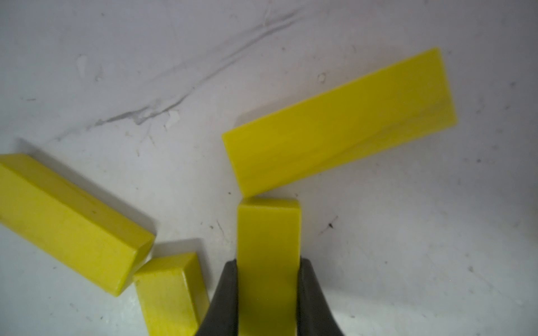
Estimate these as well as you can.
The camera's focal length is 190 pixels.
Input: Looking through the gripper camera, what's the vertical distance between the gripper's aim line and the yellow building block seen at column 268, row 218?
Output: up: 0.035 m
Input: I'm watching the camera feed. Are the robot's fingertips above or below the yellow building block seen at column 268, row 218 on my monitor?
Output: below
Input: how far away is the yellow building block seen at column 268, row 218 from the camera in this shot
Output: 0.078 m
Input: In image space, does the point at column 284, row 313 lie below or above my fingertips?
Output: below
